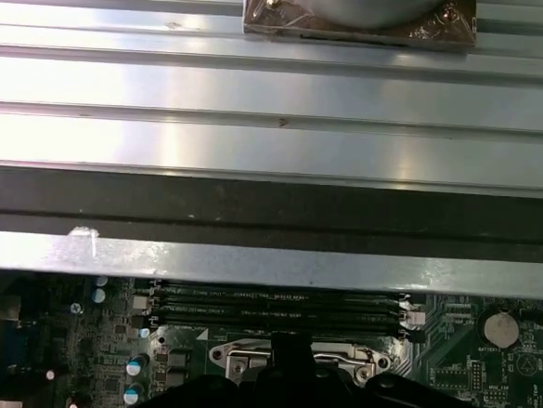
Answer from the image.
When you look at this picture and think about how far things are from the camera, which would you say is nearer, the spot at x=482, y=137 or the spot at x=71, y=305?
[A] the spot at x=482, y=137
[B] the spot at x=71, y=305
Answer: B
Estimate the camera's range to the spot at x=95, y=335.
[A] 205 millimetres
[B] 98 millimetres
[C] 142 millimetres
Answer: A
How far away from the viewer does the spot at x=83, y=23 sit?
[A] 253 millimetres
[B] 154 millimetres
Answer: A
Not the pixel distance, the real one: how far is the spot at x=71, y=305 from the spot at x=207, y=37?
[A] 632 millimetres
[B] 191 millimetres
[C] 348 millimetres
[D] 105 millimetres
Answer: B
